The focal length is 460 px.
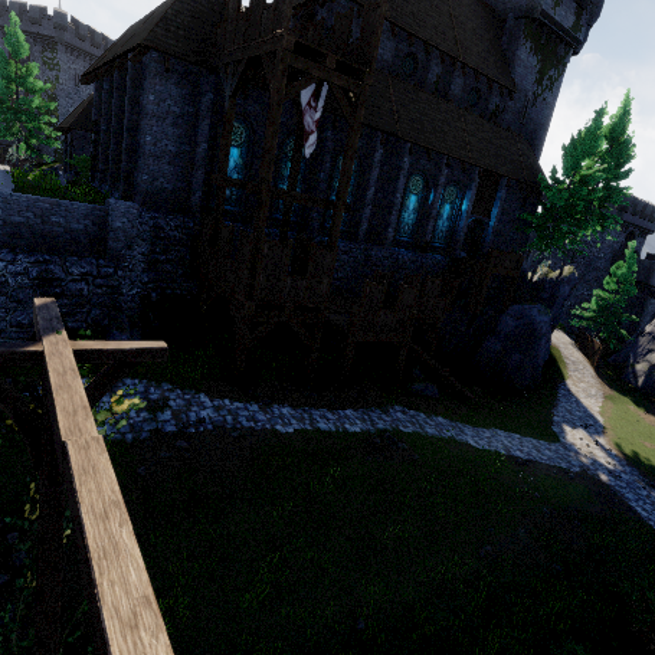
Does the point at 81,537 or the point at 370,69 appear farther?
the point at 370,69

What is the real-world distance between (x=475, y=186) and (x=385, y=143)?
8030 mm

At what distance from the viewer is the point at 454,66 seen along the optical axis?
2843cm

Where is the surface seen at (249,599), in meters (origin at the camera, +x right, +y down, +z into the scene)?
(-1.81, 6.57, 11.25)

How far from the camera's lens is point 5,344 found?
5.43 m

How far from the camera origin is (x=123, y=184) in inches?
826

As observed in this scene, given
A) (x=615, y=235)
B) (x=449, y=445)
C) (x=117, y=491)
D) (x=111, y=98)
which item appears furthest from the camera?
(x=615, y=235)

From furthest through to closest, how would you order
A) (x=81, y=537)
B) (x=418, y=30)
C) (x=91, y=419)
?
(x=418, y=30)
(x=91, y=419)
(x=81, y=537)

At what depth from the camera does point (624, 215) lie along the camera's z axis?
51.4 m

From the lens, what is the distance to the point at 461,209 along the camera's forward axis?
2931cm

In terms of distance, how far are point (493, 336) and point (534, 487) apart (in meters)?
14.1

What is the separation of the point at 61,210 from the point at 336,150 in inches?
490

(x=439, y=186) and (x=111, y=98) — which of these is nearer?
(x=111, y=98)

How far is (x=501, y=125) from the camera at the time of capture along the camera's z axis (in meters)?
32.8

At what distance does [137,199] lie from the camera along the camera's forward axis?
2054 centimetres

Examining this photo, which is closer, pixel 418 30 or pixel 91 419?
pixel 91 419

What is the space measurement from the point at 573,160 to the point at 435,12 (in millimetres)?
12643

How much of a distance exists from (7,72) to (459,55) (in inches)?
1109

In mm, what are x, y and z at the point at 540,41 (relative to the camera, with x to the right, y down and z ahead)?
(15473, -20636, 32096)

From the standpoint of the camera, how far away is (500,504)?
1608 centimetres

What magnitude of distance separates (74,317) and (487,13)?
109 ft

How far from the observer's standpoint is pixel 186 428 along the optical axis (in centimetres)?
1379

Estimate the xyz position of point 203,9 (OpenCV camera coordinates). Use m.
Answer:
(-4.88, -12.88, 19.58)
